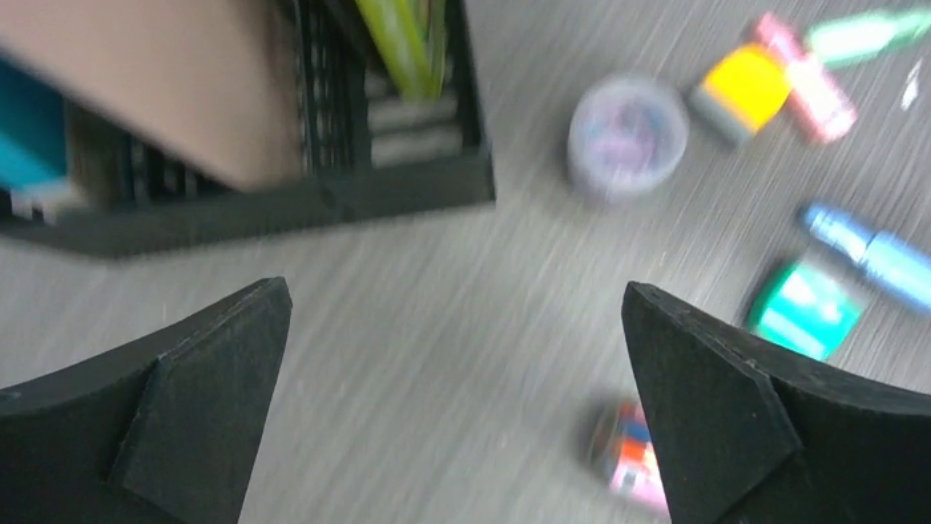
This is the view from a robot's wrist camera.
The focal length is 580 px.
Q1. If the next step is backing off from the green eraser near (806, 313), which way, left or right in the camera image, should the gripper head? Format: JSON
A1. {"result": "left"}

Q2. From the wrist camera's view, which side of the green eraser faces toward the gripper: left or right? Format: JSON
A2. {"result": "left"}

